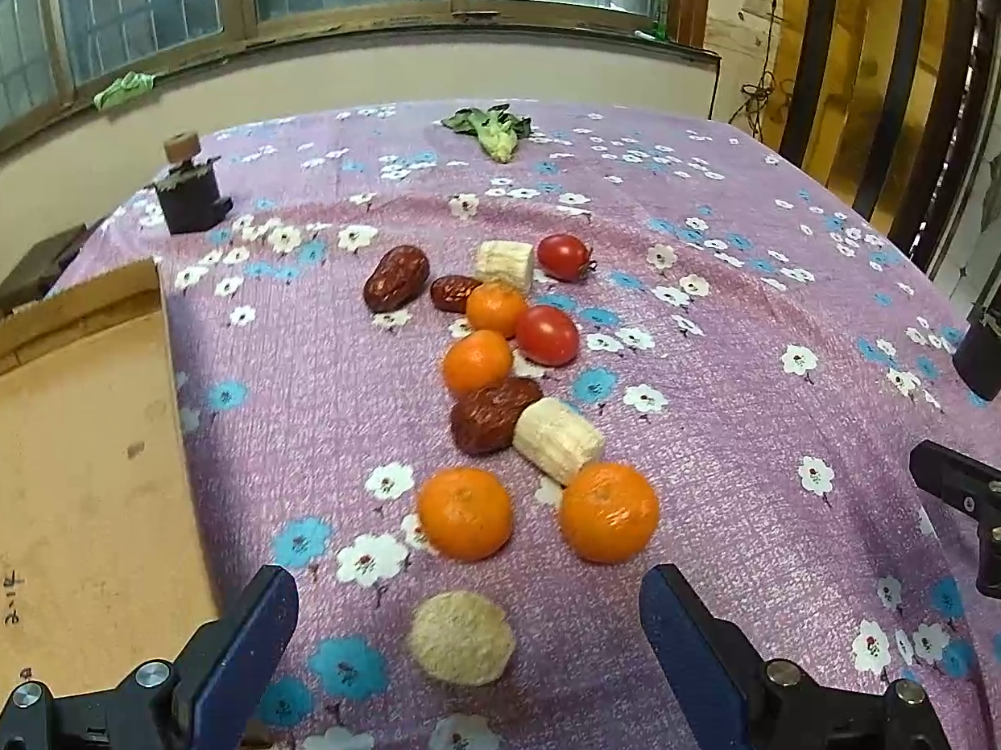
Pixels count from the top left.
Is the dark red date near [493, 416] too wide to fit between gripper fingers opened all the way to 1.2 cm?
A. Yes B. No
A
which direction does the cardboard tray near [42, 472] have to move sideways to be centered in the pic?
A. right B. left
A
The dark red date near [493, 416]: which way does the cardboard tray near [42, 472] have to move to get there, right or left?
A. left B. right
B
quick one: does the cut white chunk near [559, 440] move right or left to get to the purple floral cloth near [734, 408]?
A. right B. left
A
